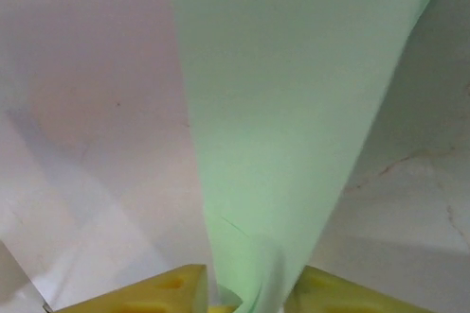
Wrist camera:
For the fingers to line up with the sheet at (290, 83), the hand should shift 0.013 m to the right.
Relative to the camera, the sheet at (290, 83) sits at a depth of 0.108 m.
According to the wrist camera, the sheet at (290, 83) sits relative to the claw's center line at 0.041 m up.
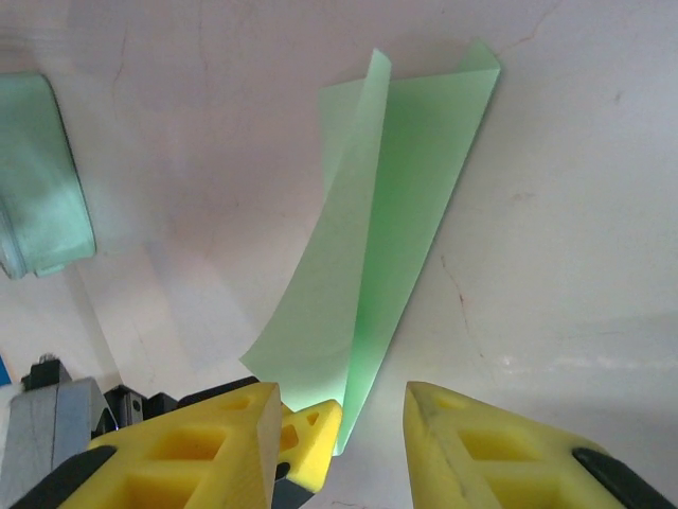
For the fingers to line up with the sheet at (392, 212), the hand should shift 0.020 m to the right.
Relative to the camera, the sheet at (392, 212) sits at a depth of 0.170 m.
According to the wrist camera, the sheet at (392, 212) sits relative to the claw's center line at 0.011 m up.
